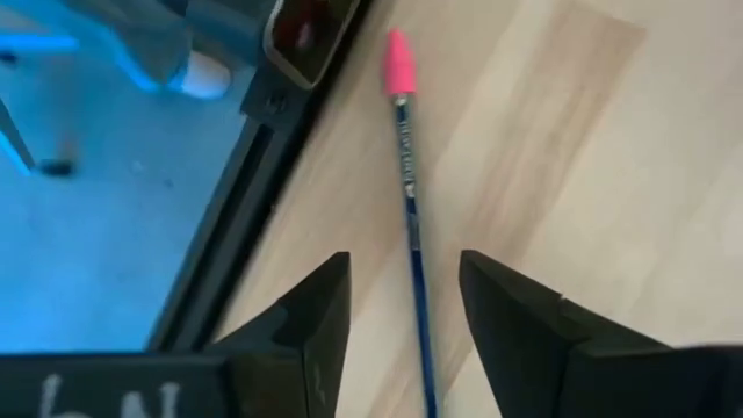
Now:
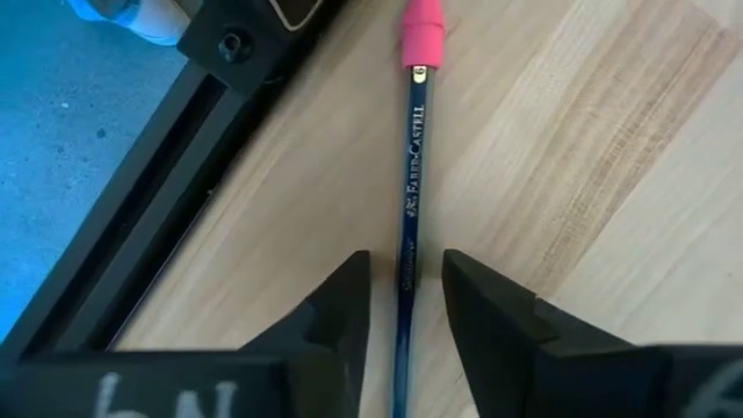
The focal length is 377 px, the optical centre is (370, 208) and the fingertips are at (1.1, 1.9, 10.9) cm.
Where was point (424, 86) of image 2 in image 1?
[406, 106]
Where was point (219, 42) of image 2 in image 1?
[266, 102]
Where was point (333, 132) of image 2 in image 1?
[348, 150]
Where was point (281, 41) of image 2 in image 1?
[305, 93]
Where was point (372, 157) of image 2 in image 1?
[377, 163]
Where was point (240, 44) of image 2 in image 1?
[279, 101]
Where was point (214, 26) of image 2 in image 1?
[261, 92]
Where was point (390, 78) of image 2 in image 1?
[382, 107]
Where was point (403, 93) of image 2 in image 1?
[392, 115]
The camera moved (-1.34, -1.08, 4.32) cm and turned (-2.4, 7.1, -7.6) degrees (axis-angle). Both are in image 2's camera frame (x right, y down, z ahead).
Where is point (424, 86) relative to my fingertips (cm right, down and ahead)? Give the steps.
Match in image 1: (406, 106)
Lens distortion: small
Corrected for the turn = (406, 106) rotated by (2.4, -7.1, 7.6) degrees = (374, 92)
Shift in x = 374 - 424 = -50 px
Pixels from centre = 374 - 370 = 4 px
Depth = (focal length · move right - pixels from centre · move ahead) / shift = (377 · (-1.34) - 4 · 4.32) / (-50) = (-505.18 - 17.28) / (-50) = -522.46 / (-50) = 10.4 cm
Right of the camera = (x - centre x) · depth / focal length = (424 - 370) · 10.4 / 377 = 1.5 cm
Down from the camera = (y - centre y) · depth / focal length = (86 - 208) · 10.4 / 377 = -3.4 cm
From the fingertips = (right, down, depth) - fingertips = (1.5, -3.4, 10.4) - (1.1, 1.9, 10.9) = (0.4, -5.3, -0.5) cm
Between the fingers? no
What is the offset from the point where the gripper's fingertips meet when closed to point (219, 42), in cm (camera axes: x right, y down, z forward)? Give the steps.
Match in image 1: (266, 102)
Lens distortion: small
Corrected for the turn = (266, 102) rotated by (2.4, -7.1, 7.6) degrees = (229, 63)
Shift in y = 63 - 42 = 21 px
Pixels from centre = 63 - 208 = -145 px
Depth = (focal length · move down - pixels from centre · move ahead) / shift = (377 · (-1.08) - (-145) · 4.32) / 21 = (-407.16 - (-626.4)) / 21 = 219.24 / 21 = 10.4 cm
Right of the camera = (x - centre x) · depth / focal length = (219 - 370) · 10.4 / 377 = -4.2 cm
Down from the camera = (y - centre y) · depth / focal length = (42 - 208) · 10.4 / 377 = -4.6 cm
From the fingertips = (right, down, depth) - fingertips = (-4.2, -4.6, 10.4) - (1.1, 1.9, 10.9) = (-5.3, -6.5, -0.5) cm
Between the fingers? no
